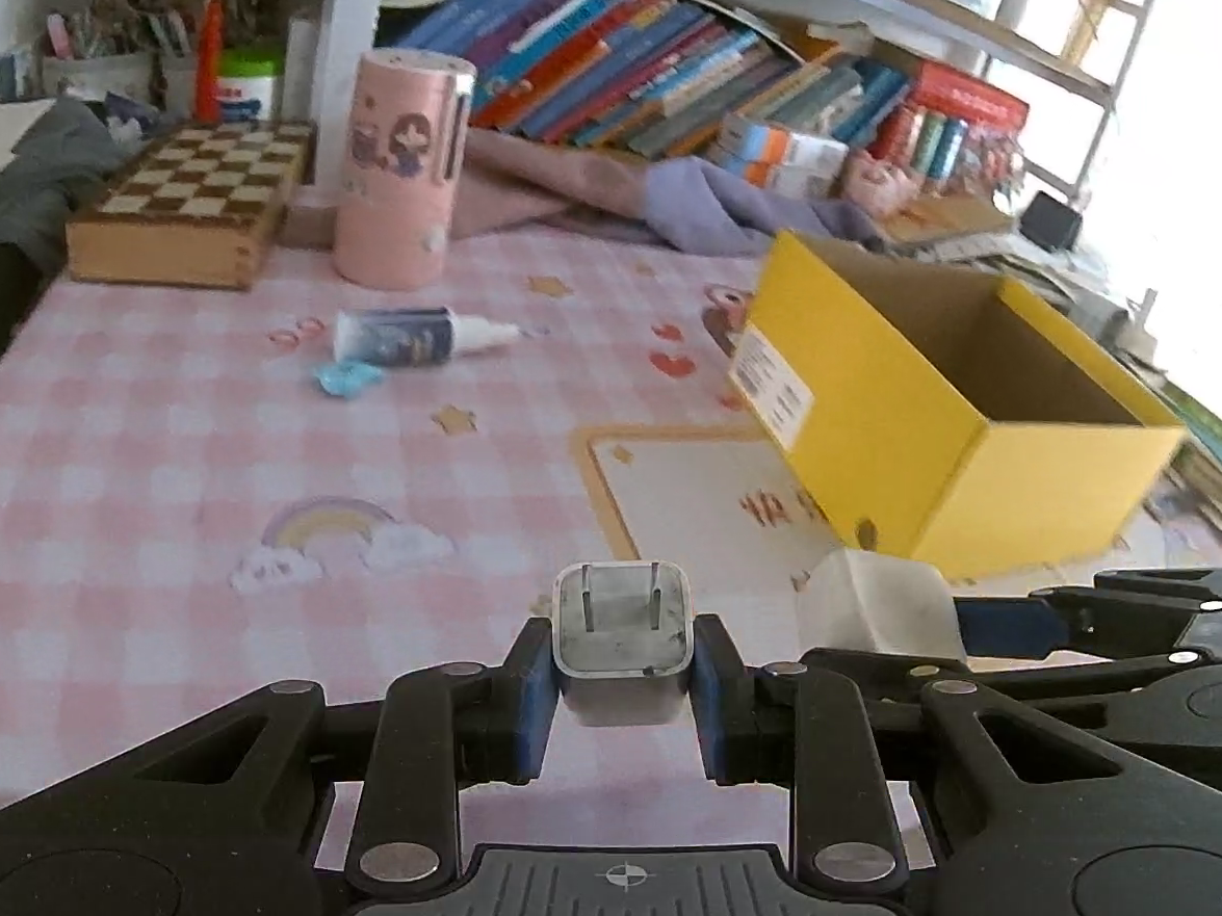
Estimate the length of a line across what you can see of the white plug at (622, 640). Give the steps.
Real size ≈ 3.0 cm
Endpoints: (622, 563), (622, 724)
Size in pixels = 724 - 563 = 161 px
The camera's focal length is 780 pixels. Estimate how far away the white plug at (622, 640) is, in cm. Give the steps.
Depth = focal length × real size / size in pixels = 780 × 3.0 / 161 = 14.5 cm
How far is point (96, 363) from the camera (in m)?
0.385
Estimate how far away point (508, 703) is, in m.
0.100
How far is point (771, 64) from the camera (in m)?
0.803
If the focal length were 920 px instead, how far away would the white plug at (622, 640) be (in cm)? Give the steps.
Depth = focal length × real size / size in pixels = 920 × 3.0 / 161 = 17.1 cm
